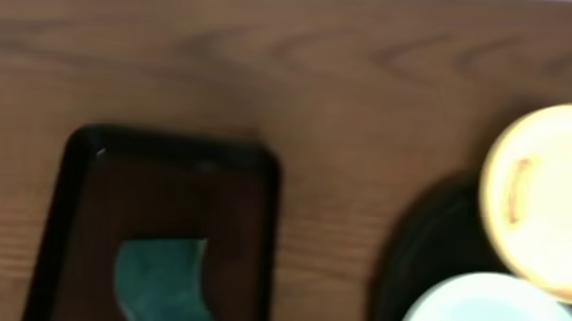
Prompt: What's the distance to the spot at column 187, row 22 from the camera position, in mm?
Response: Roughly 512 mm from the viewpoint.

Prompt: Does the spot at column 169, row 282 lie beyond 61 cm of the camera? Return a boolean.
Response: False

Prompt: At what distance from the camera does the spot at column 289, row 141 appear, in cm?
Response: 47.1 cm or so.

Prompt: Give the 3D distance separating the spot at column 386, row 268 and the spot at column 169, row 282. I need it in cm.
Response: They're about 19.3 cm apart.

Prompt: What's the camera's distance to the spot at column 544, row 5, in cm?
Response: 60.1 cm from the camera.

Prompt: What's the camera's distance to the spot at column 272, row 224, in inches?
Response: About 16.9 in.

